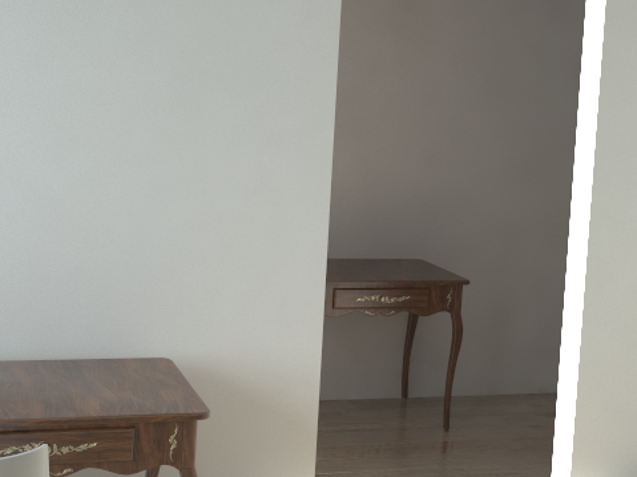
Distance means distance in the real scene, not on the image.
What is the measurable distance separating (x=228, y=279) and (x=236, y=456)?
0.55 metres

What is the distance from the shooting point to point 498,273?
18.5ft

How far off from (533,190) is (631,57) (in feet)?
5.99

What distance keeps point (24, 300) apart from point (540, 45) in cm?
308

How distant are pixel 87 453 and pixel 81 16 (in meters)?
1.23

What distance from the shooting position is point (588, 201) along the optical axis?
390cm

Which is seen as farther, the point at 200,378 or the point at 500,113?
the point at 500,113

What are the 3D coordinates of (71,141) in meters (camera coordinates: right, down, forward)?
(-0.71, -0.28, 3.34)

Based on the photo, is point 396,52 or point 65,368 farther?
point 396,52

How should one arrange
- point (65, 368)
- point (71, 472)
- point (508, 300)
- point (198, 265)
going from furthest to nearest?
1. point (508, 300)
2. point (198, 265)
3. point (65, 368)
4. point (71, 472)

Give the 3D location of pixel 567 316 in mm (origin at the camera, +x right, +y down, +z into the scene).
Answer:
(839, 263, 4034)

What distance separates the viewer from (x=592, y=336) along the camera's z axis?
156 inches

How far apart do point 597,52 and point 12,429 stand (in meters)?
2.21

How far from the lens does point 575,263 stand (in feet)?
13.1

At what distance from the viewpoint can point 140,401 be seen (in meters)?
2.97

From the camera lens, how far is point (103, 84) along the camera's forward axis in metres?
3.34

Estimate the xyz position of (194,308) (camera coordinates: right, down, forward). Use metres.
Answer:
(-0.37, 0.21, 3.53)

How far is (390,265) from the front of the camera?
208 inches

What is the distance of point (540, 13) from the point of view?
551 centimetres

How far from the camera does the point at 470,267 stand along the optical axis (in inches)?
221

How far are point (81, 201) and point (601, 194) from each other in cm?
170

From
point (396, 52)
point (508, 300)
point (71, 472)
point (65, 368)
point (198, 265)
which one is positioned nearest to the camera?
point (71, 472)
